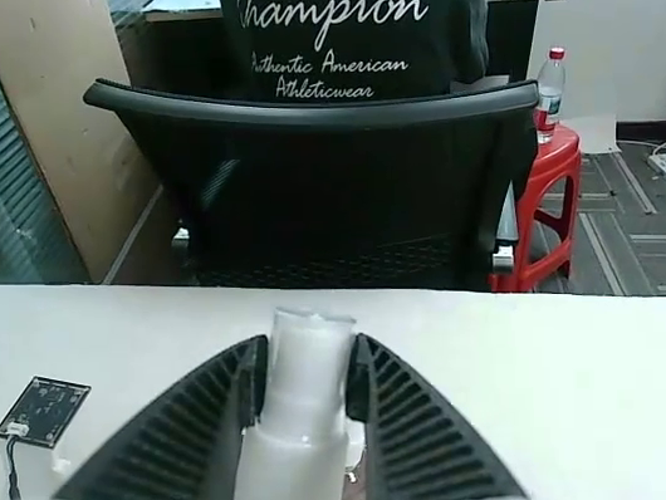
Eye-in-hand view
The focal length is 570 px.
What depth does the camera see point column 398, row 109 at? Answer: 57 cm
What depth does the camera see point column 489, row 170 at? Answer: 68 cm
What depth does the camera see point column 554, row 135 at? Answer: 143 cm
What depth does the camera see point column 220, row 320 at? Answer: 58 cm
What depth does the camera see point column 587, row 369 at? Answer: 52 cm
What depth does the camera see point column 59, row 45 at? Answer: 120 cm
